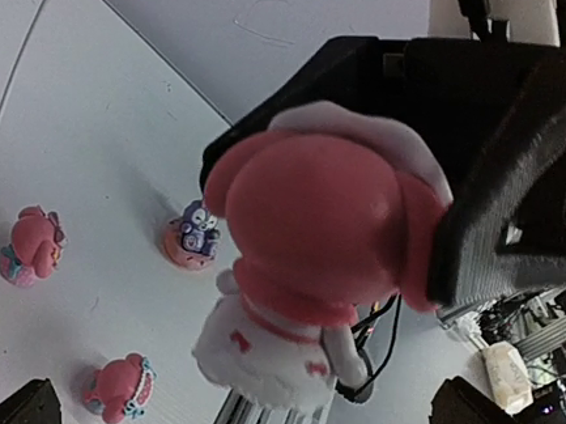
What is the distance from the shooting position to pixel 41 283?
1.064 feet

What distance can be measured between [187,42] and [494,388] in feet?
2.748

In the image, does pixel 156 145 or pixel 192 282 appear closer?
pixel 192 282

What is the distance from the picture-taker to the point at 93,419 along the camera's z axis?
0.293 m

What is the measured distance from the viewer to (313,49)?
61.9cm

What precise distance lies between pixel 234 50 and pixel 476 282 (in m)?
0.641

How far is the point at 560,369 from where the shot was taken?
288.9cm

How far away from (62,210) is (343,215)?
36.9cm

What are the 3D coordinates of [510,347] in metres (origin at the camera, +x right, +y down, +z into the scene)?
(0.465, 0.279, 0.803)

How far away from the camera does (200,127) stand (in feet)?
1.989

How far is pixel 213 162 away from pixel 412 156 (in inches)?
1.84

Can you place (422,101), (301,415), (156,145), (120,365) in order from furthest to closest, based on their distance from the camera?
(156,145) > (301,415) > (120,365) > (422,101)

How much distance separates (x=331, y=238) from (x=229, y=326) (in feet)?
0.099

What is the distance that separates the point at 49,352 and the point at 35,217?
105mm

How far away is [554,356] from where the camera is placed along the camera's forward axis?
2.967 metres

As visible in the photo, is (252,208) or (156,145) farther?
(156,145)

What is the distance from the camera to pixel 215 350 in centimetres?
9.0

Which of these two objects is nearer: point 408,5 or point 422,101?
point 422,101

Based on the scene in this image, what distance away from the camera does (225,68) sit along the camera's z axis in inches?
26.23

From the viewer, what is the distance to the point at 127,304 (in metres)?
0.376

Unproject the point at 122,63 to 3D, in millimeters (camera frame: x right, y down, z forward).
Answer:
(-220, -203, 559)

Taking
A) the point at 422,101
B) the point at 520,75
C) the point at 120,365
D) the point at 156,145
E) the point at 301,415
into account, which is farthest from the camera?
the point at 156,145

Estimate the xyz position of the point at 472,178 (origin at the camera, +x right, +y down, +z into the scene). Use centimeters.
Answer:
(3.3, -0.5, 7.3)
